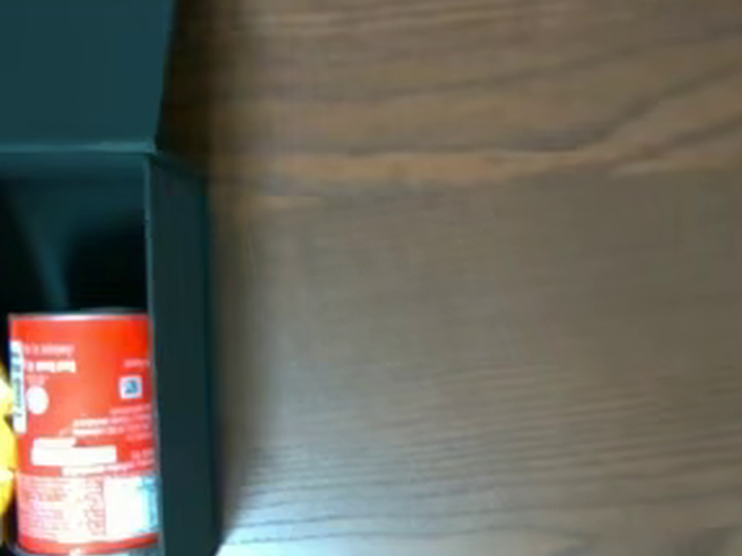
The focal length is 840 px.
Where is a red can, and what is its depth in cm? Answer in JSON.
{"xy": [84, 381], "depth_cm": 32.7}
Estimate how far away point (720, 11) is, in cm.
40.7
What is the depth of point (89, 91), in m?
0.315
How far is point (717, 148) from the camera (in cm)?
41.2
